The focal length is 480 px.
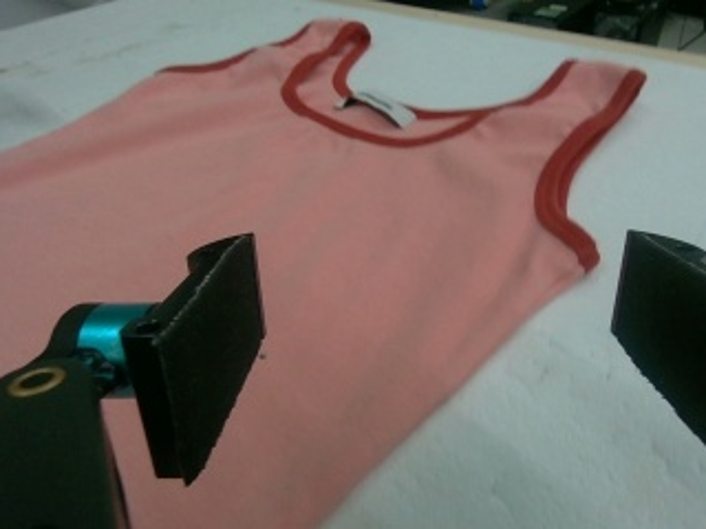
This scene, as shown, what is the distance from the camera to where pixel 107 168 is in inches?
11.31

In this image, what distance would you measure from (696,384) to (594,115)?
0.713 ft

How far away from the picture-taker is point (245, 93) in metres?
0.346

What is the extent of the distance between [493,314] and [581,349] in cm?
3.2

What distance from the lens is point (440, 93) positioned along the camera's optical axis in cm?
31.2

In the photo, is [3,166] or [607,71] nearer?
[607,71]

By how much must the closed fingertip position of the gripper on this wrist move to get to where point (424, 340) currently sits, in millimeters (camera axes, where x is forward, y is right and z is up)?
(55, 8, -20)

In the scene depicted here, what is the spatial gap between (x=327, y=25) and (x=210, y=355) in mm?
370

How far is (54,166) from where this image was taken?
0.296m

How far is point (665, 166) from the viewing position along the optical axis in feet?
0.737

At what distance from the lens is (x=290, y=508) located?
131 millimetres

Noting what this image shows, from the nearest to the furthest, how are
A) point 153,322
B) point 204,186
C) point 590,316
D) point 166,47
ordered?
point 153,322 → point 590,316 → point 204,186 → point 166,47

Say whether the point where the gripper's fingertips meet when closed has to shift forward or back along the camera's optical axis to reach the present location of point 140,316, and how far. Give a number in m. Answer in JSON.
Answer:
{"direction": "back", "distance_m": 0.033}

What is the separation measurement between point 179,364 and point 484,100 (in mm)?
277

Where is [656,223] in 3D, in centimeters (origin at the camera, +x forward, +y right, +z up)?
(19.6, 13.1, 1.8)

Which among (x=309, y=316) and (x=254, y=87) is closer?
(x=309, y=316)

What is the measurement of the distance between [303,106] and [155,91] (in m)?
0.118

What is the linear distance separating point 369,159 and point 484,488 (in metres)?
0.178

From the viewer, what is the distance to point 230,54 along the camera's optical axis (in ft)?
1.370

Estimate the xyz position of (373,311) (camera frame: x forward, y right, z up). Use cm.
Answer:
(17.7, 0.8, -1.7)

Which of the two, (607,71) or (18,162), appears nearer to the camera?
(607,71)

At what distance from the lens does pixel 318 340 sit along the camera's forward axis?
17.0 centimetres

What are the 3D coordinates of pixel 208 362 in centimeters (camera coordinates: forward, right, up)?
(7.9, -2.3, -1.6)

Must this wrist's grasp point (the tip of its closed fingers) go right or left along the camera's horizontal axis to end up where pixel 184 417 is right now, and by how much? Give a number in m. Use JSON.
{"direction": "left", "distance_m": 0.042}

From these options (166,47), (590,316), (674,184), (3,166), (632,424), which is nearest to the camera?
(632,424)

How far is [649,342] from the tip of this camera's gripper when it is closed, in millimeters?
47

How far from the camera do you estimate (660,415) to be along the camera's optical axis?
0.134 metres
